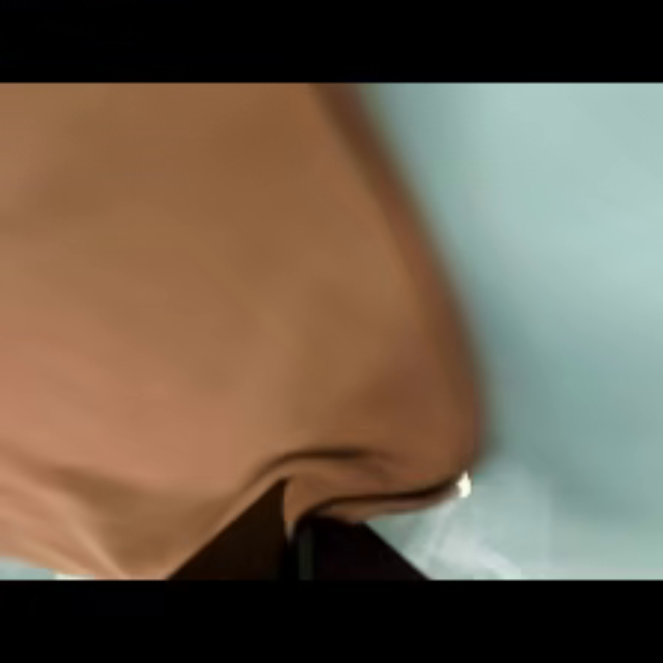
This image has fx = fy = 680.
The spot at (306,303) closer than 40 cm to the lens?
yes
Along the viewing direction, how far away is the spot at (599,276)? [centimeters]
12
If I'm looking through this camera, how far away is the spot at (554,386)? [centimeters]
14
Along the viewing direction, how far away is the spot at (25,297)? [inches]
8
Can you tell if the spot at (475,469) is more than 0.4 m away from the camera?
no
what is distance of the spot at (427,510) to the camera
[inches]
7
